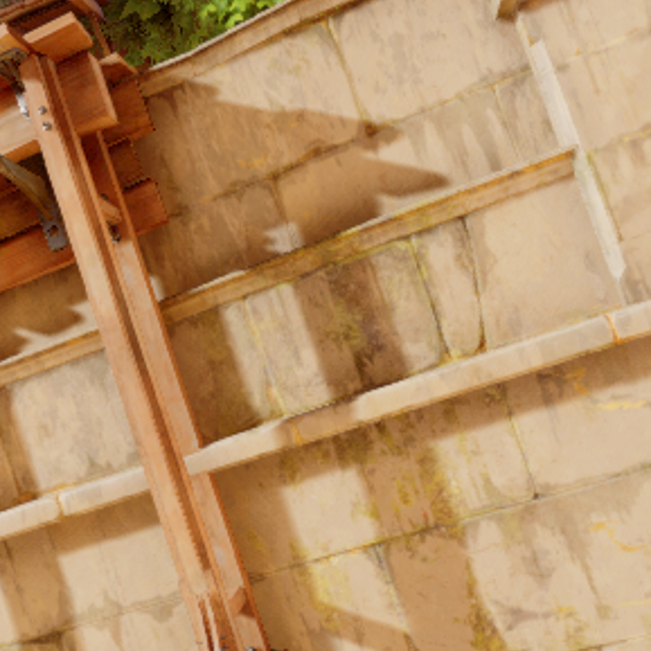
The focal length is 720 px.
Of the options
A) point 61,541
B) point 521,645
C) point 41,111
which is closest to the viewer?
point 41,111

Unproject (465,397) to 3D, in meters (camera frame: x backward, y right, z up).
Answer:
(-3.01, 0.54, -0.30)

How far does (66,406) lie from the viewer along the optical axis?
315 centimetres

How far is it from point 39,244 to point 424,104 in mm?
1778

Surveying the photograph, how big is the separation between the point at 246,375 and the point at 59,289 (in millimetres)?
984

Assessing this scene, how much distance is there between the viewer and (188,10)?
27.0ft

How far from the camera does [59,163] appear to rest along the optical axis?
2.68 metres

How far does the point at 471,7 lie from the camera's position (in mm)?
3165

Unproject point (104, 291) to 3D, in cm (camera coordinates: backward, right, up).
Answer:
(-264, -84, 12)

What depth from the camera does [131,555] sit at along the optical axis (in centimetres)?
308

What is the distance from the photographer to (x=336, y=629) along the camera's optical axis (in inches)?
117

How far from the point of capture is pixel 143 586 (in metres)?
3.06

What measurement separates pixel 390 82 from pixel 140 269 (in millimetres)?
1302

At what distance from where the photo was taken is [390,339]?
3.05 metres

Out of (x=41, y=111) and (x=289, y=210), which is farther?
(x=289, y=210)

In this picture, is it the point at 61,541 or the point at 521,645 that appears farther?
the point at 61,541

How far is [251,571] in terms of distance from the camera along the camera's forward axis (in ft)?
9.94

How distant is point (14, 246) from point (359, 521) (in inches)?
77.8

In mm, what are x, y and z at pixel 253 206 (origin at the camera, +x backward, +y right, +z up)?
(-3187, -338, 511)

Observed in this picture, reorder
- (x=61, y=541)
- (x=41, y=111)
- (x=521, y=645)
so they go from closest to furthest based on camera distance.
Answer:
(x=41, y=111) → (x=521, y=645) → (x=61, y=541)

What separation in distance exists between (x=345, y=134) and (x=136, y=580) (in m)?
2.15

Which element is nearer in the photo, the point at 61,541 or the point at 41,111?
the point at 41,111

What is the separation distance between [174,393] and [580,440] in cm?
163
